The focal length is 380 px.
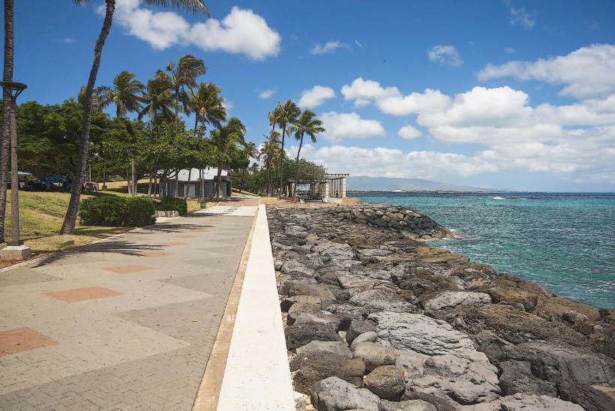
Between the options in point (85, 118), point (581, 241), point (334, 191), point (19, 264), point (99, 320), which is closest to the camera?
point (99, 320)

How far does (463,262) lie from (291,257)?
5046mm

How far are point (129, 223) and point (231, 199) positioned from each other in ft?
125

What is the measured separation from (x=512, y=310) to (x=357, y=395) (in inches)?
158

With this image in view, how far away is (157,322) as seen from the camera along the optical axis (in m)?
5.00

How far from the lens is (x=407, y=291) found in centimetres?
777

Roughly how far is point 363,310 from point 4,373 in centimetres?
452

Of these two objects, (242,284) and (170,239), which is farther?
(170,239)

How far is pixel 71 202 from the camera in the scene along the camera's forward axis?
13.5m

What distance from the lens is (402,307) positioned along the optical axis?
20.7 feet

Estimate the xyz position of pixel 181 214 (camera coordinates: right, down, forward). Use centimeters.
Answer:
(-863, 59, 2605)

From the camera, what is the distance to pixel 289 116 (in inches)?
2112

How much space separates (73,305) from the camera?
5.69 metres

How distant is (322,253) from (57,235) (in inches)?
362

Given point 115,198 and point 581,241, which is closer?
point 115,198

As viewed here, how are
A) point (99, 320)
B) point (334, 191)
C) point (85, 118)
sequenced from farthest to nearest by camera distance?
point (334, 191) → point (85, 118) → point (99, 320)

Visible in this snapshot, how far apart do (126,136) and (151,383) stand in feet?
128

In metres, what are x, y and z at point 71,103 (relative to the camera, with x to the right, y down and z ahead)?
(-21.88, -9.50, 35.38)

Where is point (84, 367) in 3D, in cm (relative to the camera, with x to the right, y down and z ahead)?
(-215, 156, 367)

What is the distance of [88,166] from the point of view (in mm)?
38406

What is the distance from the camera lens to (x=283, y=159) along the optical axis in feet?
199

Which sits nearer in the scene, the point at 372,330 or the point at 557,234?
the point at 372,330

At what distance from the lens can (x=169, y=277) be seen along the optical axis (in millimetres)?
7719
